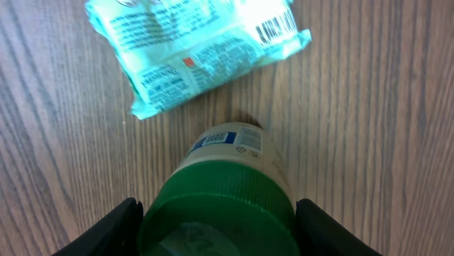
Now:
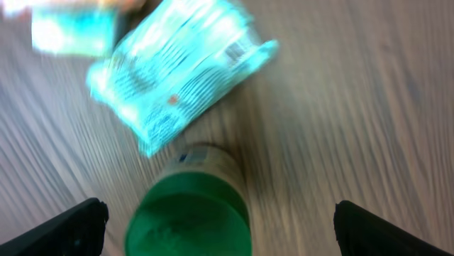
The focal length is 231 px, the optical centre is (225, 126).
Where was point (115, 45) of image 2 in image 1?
out of view
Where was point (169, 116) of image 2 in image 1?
[180, 78]
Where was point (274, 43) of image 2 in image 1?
[309, 35]
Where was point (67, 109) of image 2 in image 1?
[49, 35]
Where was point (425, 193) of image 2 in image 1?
[397, 224]
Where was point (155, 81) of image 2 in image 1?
[174, 32]
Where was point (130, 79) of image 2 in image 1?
[145, 20]
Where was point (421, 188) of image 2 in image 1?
[395, 218]
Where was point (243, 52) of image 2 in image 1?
[280, 32]
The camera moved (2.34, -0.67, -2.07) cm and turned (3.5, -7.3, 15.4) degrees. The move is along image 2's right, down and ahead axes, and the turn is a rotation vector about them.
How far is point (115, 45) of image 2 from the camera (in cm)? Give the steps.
Same point in image 1: out of view, so can't triangulate
Estimated depth ≈ 16.1 cm
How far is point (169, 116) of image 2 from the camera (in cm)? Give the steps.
Same point in image 1: (180, 78)
Lens distortion: small
Corrected for the turn = (180, 78) rotated by (-3.5, 7.3, -15.4) degrees = (201, 103)
Disparity in x = 201 - 169 = 32 px
Pixels from centre = 201 - 225 = -24 px
Depth = (focal length × move right - pixels from centre × move ahead) / disparity = (231 × 2.34 - (-24) × (-2.07)) / 32 = (540.54 - 49.68) / 32 = 490.86 / 32 = 15.3 cm
